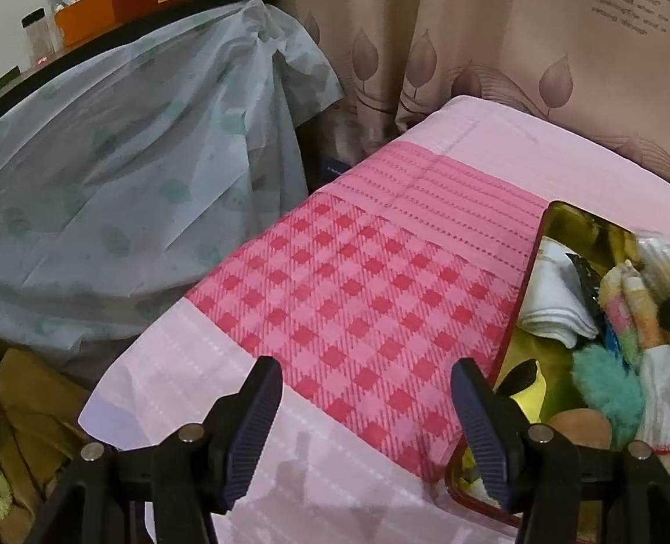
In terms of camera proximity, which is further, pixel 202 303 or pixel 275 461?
pixel 202 303

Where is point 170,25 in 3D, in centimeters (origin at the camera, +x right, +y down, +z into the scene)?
(-29.5, -42.0, 45.7)

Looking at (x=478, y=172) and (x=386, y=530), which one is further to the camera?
(x=478, y=172)

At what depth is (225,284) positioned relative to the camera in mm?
268

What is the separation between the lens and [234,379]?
21.8cm

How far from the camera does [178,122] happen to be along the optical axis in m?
0.57

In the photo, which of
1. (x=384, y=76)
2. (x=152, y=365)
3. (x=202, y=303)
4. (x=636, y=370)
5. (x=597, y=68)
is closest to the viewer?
(x=636, y=370)

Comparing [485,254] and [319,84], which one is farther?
[319,84]

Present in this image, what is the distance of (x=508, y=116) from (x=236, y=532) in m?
0.56

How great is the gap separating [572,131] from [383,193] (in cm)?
34.6

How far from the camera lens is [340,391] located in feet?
0.69

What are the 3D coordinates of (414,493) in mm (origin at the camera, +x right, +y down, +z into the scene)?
(41, 122, 164)

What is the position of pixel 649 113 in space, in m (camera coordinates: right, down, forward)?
(0.424, -0.218, 0.305)

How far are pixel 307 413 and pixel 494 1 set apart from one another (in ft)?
1.84

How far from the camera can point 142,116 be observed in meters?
0.51

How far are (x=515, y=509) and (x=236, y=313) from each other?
0.729 ft

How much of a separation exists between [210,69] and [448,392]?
25.32 inches

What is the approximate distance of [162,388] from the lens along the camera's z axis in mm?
215

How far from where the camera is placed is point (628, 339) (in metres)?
0.15

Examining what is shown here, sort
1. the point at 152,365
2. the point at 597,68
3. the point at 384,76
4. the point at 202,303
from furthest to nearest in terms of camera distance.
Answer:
the point at 384,76, the point at 597,68, the point at 202,303, the point at 152,365

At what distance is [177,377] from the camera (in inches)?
8.68

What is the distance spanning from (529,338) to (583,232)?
109 mm

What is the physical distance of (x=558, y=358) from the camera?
205 millimetres
